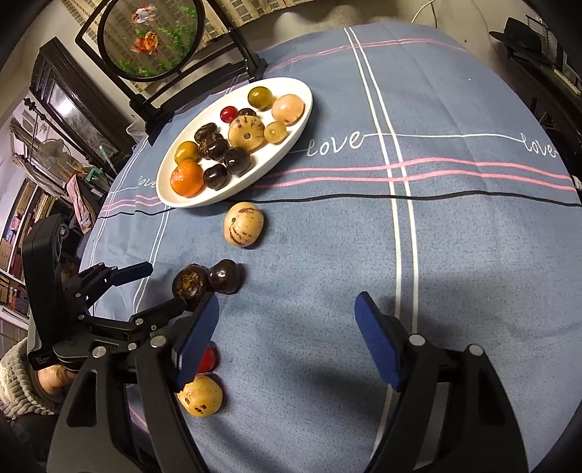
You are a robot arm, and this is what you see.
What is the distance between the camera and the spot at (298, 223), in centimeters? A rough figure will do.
The spot at (298, 223) sits about 20 centimeters away.
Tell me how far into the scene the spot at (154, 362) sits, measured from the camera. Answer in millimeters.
58 millimeters or so.
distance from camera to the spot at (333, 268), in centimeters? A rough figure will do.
The spot at (333, 268) sits about 17 centimeters away.
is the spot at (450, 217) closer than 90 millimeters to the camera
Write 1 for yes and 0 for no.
0
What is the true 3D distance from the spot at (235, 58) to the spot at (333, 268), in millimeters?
Somewhere around 1221 millimeters.
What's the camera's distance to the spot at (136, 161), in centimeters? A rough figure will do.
That's 49 centimeters.
